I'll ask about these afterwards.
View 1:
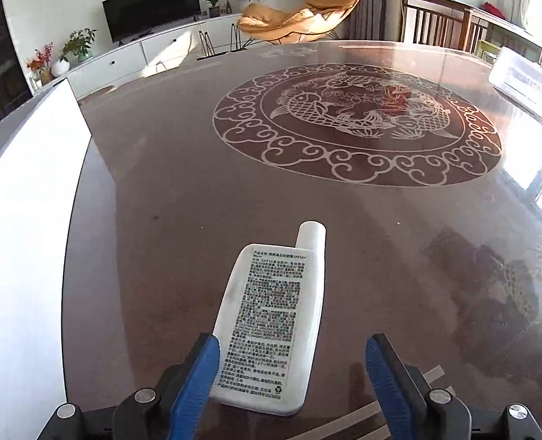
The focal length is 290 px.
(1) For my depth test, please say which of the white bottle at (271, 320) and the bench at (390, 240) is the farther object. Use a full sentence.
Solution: Comparing how far the white bottle at (271, 320) and the bench at (390, 240) are from the camera, the farther is the bench.
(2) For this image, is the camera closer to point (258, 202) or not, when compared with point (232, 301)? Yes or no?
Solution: No.
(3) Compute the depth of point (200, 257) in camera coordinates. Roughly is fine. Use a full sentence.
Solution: The distance from the camera to point (200, 257) is 7 inches.
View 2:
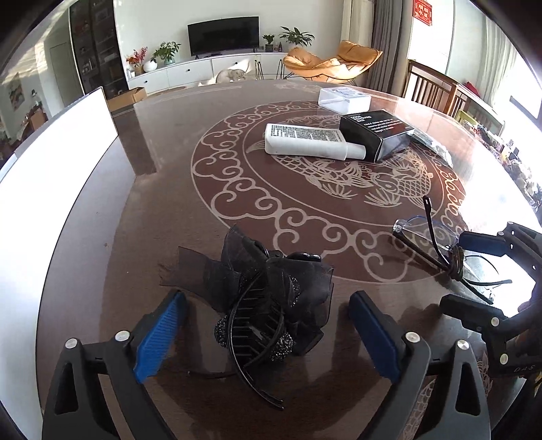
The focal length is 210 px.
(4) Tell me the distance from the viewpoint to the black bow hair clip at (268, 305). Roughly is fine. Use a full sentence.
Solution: The estimated depth of the black bow hair clip at (268, 305) from the camera is 4 inches.
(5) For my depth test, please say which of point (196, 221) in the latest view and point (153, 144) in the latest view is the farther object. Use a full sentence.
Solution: Between point (196, 221) in the latest view and point (153, 144) in the latest view, the greater distance from the camera belongs to point (153, 144) in the latest view.
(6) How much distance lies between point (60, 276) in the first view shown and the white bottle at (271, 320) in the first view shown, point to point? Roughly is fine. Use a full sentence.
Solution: A straight line from point (60, 276) in the first view shown to the white bottle at (271, 320) in the first view shown would be 7 inches long.
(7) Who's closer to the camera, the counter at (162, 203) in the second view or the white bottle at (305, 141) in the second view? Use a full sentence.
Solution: Between the counter at (162, 203) in the second view and the white bottle at (305, 141) in the second view, the one that comes first in depth is the counter.
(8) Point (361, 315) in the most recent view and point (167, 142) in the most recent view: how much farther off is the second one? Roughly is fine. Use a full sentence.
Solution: The extra depth of point (167, 142) in the most recent view over point (361, 315) in the most recent view is 5 inches.
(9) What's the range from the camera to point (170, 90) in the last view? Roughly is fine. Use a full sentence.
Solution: The distance between the lens and point (170, 90) in the last view is 77 inches.
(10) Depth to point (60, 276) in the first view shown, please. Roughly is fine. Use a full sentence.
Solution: From the lens, point (60, 276) in the first view shown is about 7 inches away.
